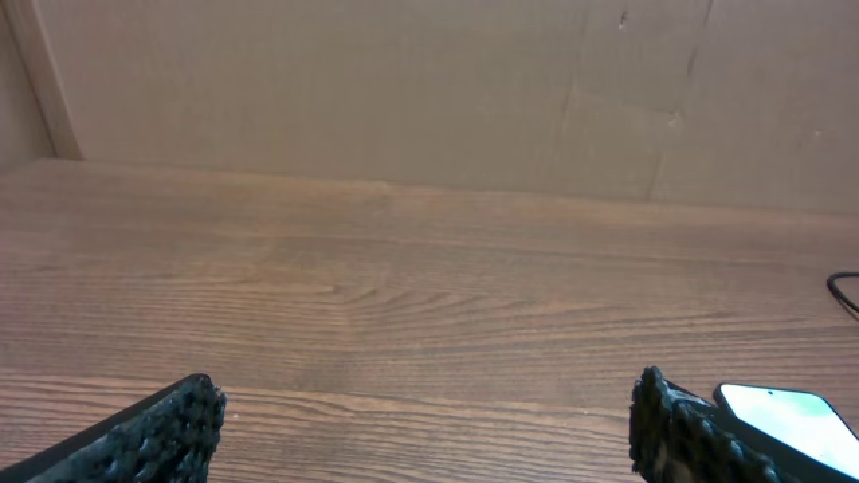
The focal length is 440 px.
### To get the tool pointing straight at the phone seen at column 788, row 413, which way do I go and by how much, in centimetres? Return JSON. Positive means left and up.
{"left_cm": -25, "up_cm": -16}

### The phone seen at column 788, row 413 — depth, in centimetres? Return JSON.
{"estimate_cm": 30}

